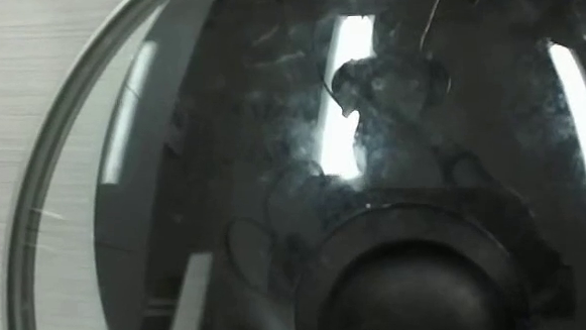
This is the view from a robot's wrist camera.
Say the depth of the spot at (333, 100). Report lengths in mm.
199
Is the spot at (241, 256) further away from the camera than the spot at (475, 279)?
Yes
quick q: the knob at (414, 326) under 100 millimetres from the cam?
No
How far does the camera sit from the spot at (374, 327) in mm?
178
